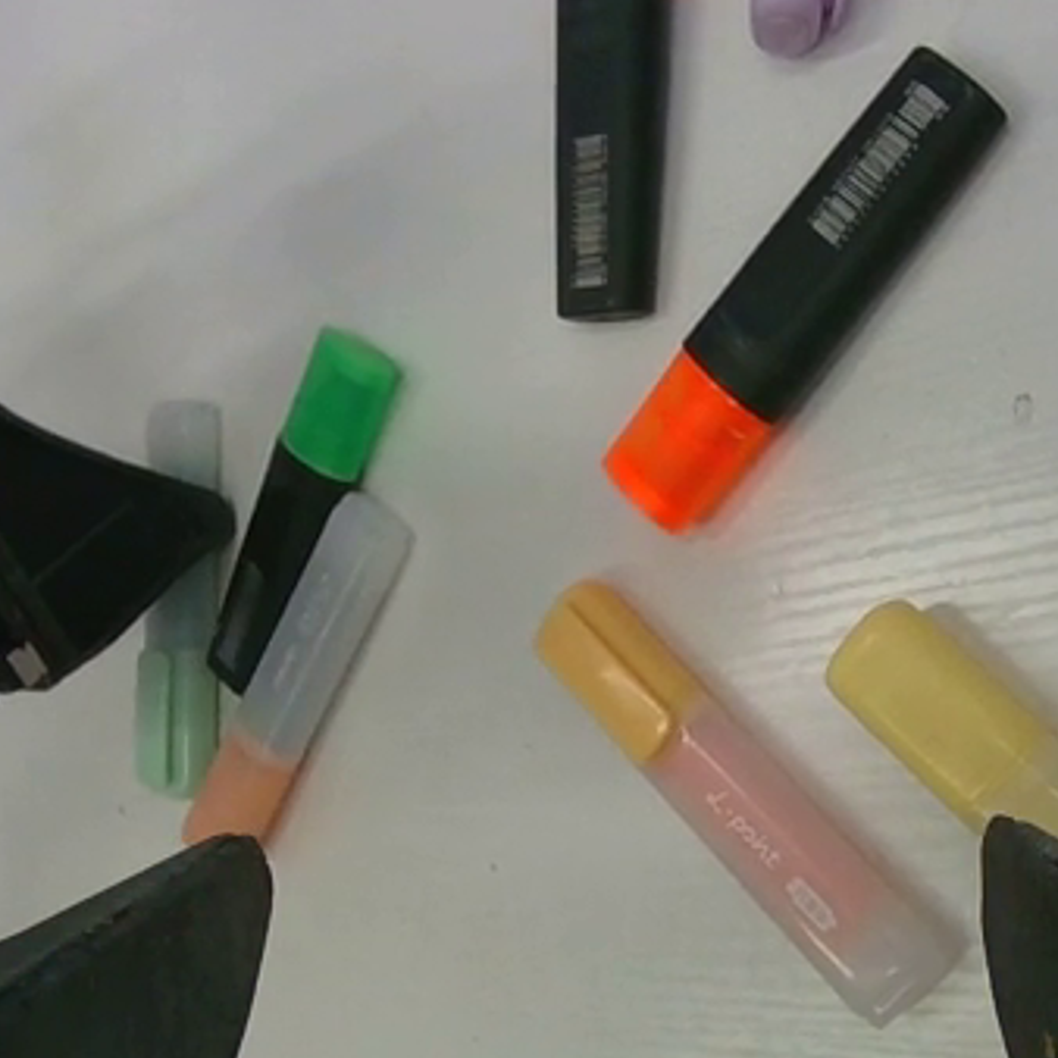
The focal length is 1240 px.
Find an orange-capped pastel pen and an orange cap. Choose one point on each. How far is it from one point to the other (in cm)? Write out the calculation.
Orange-capped pastel pen: pixel (621, 662), depth ≈ 26.9 cm
Orange cap: pixel (677, 449), depth ≈ 25.8 cm
Difference in the image plane ≈ 4.6 cm
Depth difference = 26.9 − 25.8 = 1.1 cm
Distance = √(difference in the image plane² + depth difference²) = √(4.6² + 1.1²) = 4.7 cm
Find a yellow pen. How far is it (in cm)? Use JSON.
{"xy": [971, 721], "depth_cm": 22.5}
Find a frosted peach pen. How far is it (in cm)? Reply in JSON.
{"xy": [302, 671], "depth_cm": 33.2}
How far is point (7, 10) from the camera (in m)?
0.415
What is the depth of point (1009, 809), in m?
0.221
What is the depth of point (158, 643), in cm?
36.8
